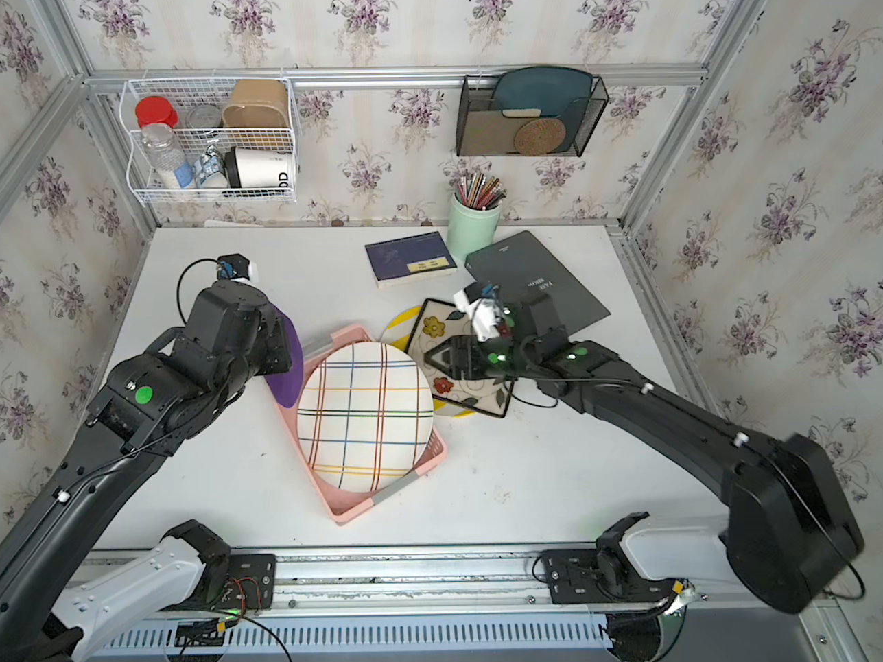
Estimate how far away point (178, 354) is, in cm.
47.8
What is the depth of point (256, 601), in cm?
72.2
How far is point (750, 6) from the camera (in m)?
0.86
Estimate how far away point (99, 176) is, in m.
1.06
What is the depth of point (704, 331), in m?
1.02
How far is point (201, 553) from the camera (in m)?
0.64
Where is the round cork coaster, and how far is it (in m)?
(536, 136), 0.996 m
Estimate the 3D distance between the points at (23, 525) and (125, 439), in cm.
9.7
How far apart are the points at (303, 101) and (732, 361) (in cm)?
97.9
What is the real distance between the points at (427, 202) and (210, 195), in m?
0.51
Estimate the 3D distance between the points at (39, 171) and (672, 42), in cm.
117.1
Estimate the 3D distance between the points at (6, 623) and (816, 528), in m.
0.63
